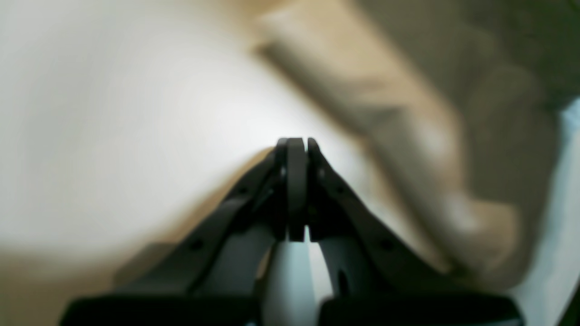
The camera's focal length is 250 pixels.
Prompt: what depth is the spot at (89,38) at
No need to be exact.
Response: 4 in, roughly.

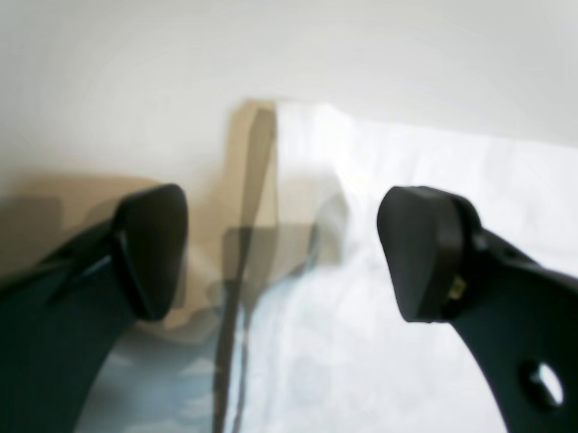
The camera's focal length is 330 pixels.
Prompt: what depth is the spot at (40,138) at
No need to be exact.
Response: 4 in, roughly.

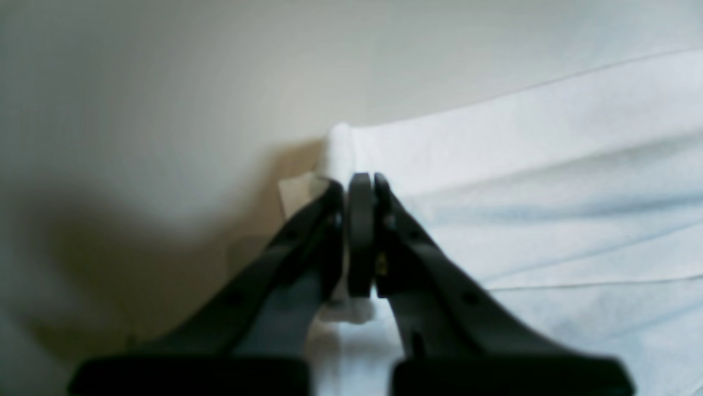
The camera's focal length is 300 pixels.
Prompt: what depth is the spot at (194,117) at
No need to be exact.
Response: 5 in, roughly.

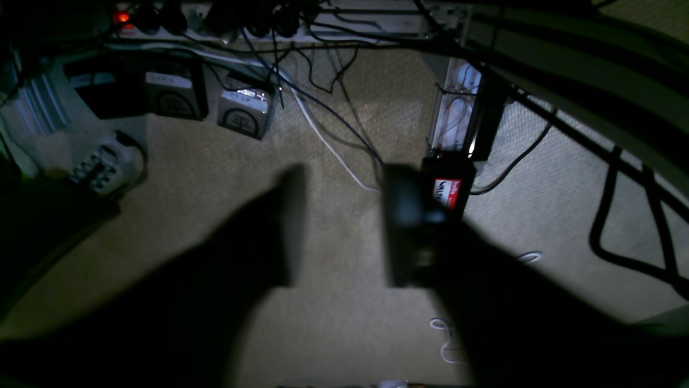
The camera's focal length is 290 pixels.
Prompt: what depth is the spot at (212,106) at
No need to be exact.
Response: 21 in, roughly.

